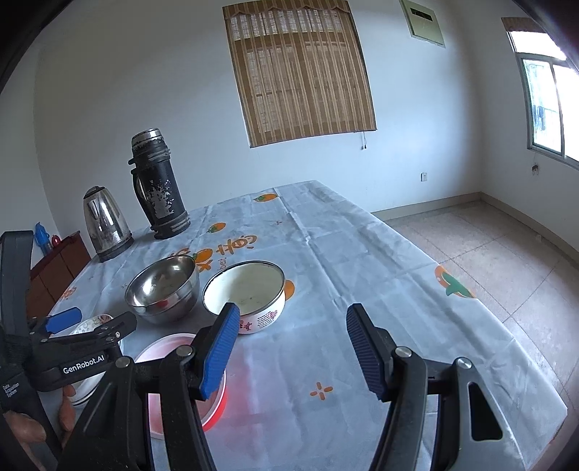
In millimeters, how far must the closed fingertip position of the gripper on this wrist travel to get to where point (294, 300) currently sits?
175

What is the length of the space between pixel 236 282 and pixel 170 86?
1.994m

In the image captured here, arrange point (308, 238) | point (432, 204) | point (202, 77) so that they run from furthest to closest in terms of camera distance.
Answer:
point (432, 204)
point (202, 77)
point (308, 238)

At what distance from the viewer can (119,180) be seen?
5.149ft

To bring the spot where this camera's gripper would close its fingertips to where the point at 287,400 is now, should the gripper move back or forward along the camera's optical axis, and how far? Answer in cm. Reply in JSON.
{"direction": "forward", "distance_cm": 4.8}

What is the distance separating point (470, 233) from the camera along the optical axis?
1.728 meters

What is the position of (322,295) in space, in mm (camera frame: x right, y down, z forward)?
(43, 64, 299)

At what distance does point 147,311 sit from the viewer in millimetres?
241

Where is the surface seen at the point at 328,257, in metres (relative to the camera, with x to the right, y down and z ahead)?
(0.063, 0.014, 0.377)

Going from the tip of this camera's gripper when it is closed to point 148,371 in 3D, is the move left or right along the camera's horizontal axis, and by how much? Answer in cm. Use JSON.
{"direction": "left", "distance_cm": 5.9}

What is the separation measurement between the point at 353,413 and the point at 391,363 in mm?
135

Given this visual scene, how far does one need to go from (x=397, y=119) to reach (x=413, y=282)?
219.6 centimetres

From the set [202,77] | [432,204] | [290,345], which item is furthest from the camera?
[432,204]

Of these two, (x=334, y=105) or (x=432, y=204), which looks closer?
(x=334, y=105)

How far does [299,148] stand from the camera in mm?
1798

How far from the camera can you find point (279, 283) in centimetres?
27.5

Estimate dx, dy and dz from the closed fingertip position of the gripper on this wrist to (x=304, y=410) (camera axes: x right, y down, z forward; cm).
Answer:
(1.1, 11.1, 3.6)

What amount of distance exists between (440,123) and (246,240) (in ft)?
8.721

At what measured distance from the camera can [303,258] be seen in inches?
15.26

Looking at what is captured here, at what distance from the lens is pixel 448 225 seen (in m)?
1.926

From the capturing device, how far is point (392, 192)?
2126 mm

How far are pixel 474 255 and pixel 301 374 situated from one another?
200.5 centimetres

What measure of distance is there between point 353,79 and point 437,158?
51.65 inches

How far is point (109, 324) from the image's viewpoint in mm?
128

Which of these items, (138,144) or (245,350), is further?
(138,144)

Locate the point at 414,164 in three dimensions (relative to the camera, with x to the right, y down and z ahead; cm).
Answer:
(133.3, -91.8, 201.4)

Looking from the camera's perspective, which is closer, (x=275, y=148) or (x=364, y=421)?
(x=364, y=421)
